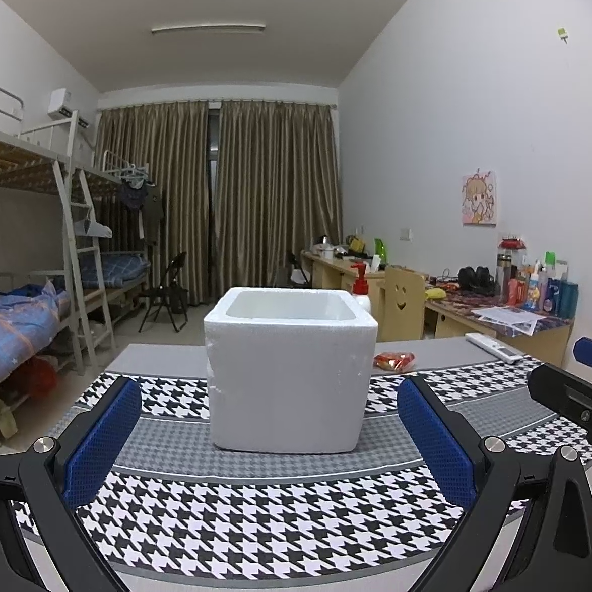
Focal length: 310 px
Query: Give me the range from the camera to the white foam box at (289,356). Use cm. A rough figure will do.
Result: 30 cm
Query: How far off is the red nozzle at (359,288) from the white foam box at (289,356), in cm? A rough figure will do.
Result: 26 cm
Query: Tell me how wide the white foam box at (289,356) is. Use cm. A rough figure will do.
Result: 17 cm
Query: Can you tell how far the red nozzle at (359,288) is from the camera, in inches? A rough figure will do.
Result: 20 in
